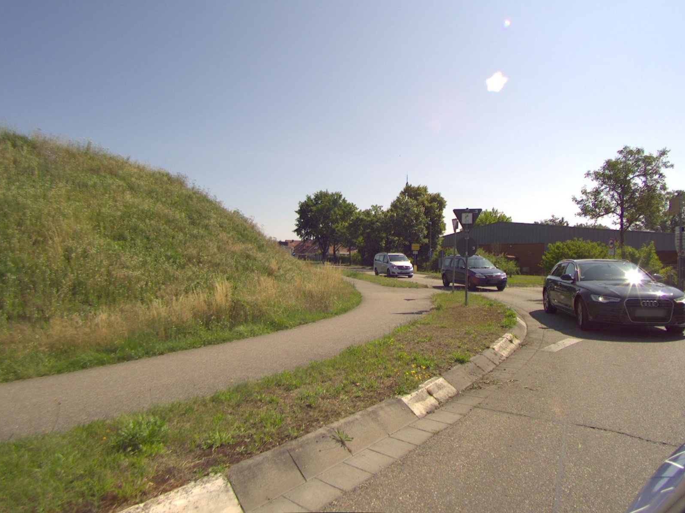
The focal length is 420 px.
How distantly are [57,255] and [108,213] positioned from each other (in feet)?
8.35

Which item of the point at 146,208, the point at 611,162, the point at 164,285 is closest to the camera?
the point at 164,285

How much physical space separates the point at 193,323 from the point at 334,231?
229 ft

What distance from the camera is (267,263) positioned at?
14249 millimetres

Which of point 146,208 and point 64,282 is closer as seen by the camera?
point 64,282

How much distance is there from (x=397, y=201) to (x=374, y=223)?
9.90 meters

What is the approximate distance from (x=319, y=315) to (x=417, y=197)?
49.3 meters

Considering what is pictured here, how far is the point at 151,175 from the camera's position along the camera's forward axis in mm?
15082

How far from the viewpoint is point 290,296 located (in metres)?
10.5

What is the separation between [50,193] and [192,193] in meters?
5.92

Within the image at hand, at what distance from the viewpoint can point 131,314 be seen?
785cm

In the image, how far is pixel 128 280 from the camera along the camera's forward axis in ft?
28.8

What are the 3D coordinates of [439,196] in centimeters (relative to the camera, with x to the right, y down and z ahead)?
(1316, -796, 5815)

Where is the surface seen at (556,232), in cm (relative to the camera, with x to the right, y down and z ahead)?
(2514, -271, 5016)

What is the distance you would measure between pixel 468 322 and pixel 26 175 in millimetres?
10770

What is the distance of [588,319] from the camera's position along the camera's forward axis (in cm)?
875

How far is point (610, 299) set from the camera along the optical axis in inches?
324

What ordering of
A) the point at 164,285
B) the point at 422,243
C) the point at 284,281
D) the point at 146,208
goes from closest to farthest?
the point at 164,285, the point at 146,208, the point at 284,281, the point at 422,243

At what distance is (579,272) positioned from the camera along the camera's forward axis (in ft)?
32.3

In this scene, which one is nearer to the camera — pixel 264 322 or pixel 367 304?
pixel 264 322

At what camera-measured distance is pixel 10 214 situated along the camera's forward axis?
29.4ft

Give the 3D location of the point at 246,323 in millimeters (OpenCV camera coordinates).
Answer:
(-1937, 1301, 8581)

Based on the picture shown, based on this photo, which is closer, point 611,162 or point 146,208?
point 146,208
